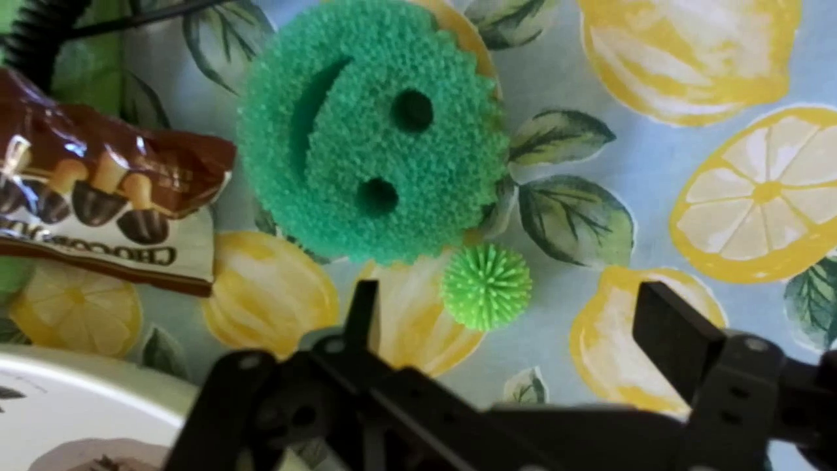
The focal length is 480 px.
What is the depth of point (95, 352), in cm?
26.5
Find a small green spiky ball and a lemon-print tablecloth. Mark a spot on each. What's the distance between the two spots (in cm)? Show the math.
Small green spiky ball: at (487, 286), depth ≈ 19.6 cm
Lemon-print tablecloth: at (647, 176), depth ≈ 20.0 cm
Gap in the image plane ≈ 8.1 cm
Depth gap = 20.0 − 19.6 = 0.4 cm
Straight-line distance = √(gap in the image plane² + depth gap²) = √(8.1² + 0.4²) = 8.1 cm
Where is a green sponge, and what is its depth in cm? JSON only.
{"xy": [356, 140], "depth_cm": 17.1}
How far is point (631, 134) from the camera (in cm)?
19.6
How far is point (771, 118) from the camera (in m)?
0.189
